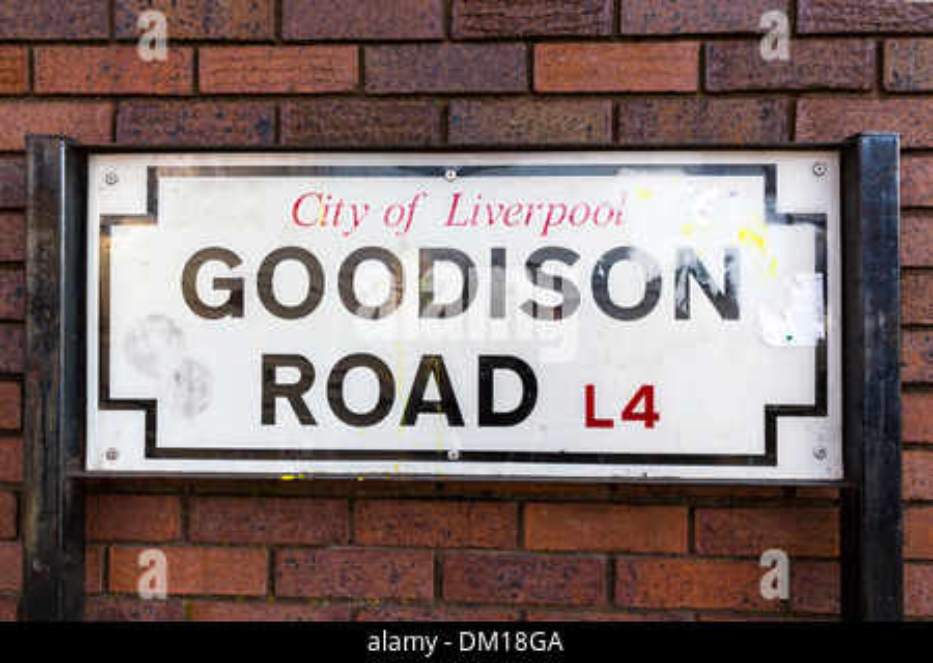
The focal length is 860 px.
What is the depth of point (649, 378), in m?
1.078
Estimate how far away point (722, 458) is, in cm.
107.2
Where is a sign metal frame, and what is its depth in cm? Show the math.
Pixel: (857, 351)
Endpoints: (30, 376), (894, 369)
Apparent span = sqrt((894 - 30)**2 + (376 - 369)**2) = 864 px
Real span ~ 108.4 cm
Distance = focal length * real span / apparent span = 860 * 108.4 / 864 = 107.9 cm
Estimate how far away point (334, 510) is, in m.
1.141
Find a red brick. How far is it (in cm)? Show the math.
Pixel: (703, 121)
Endpoints: (620, 121), (788, 121)
Apparent span = 788 - 620 = 168 px
Real span ~ 21.7 cm
Distance = focal length * real span / apparent span = 860 * 21.7 / 168 = 111.1 cm
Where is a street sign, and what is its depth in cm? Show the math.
Pixel: (465, 318)
Endpoints: (92, 311), (838, 318)
Apparent span = sqrt((838 - 92)**2 + (318 - 311)**2) = 746 px
Real span ~ 94.7 cm
Distance = focal length * real span / apparent span = 860 * 94.7 / 746 = 109.2 cm
